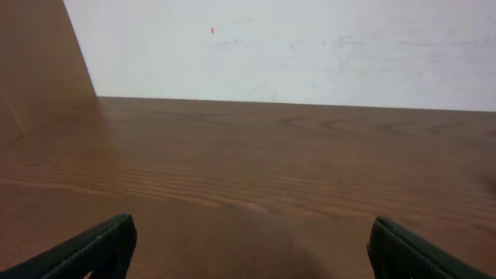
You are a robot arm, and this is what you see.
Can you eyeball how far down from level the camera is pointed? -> approximately 31°
